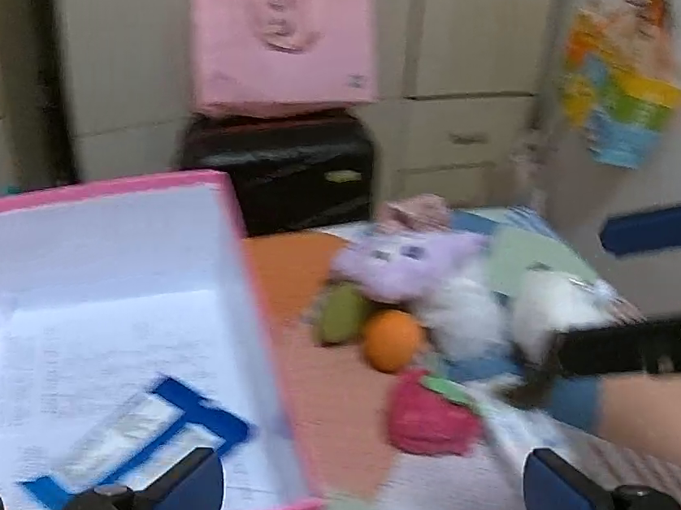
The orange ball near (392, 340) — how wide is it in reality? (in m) The orange ball near (392, 340): about 0.046m.
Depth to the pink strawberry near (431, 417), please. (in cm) The camera is 37.5cm from the pink strawberry near (431, 417).
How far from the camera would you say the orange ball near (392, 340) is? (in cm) Its depth is about 42.4cm.
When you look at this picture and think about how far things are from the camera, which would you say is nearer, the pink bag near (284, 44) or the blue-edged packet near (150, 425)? Going with the blue-edged packet.
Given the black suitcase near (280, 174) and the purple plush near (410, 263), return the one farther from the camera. The black suitcase is the more distant one.
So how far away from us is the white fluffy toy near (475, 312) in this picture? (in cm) 43.7cm or so.
